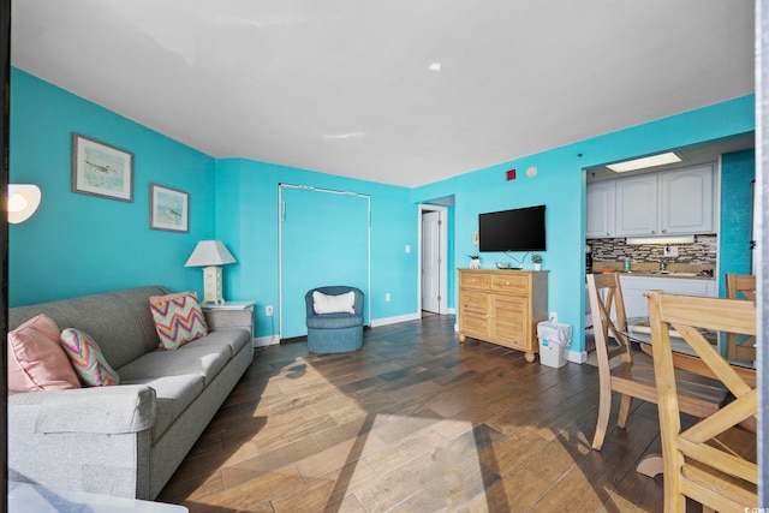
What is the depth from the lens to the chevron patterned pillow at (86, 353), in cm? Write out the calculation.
Edge pixels: (66, 327), (105, 386)
Physical size across the view ≈ 34.2 cm
Apparent size = √((105 - 66)² + (386 - 327)²) = 71 px
Focal length ≈ 310 px
Depth = focal length · physical size / apparent size = 310 · 34.2 / 71 = 149.3 cm
